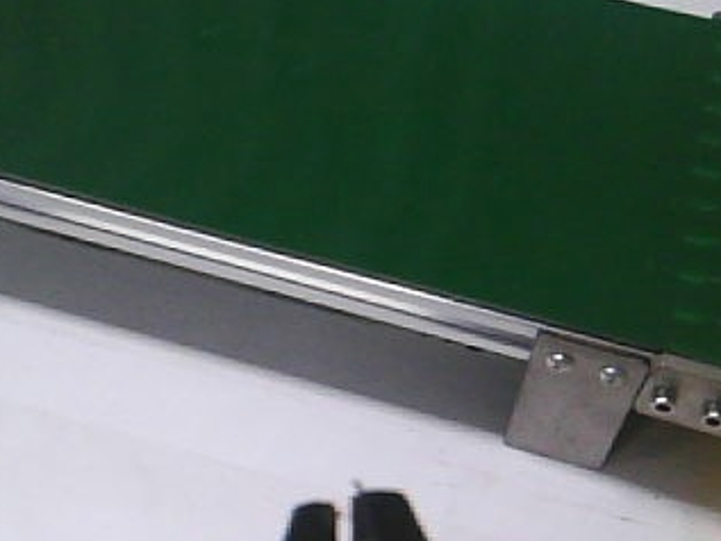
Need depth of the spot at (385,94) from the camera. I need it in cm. 37.9
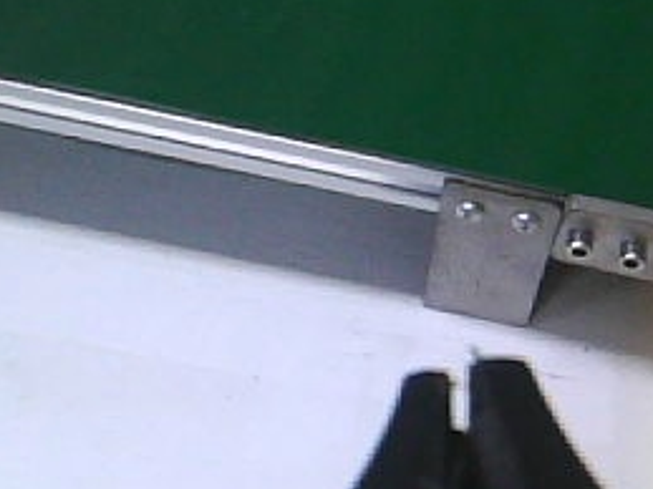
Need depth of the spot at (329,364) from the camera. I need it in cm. 38.2
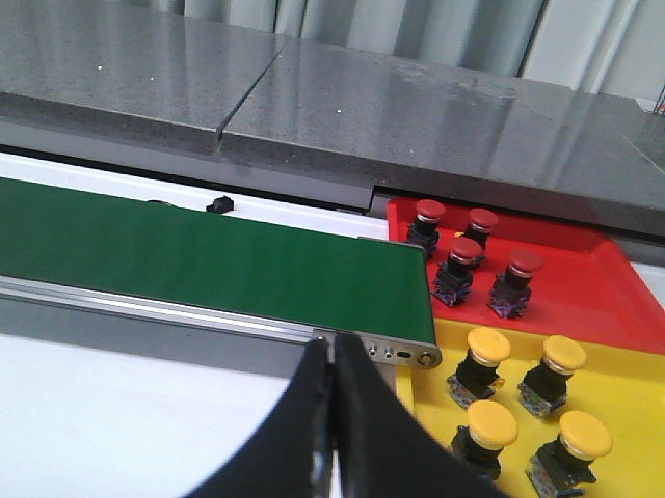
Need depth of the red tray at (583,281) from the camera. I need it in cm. 68.9
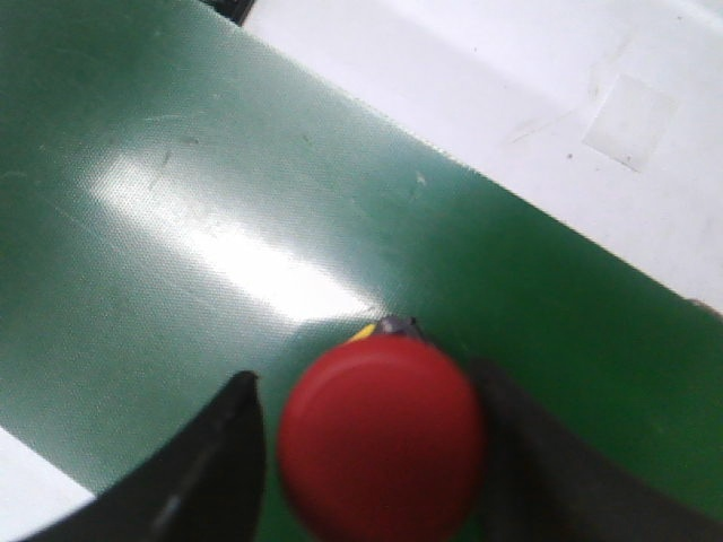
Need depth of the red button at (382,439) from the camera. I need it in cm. 10.7
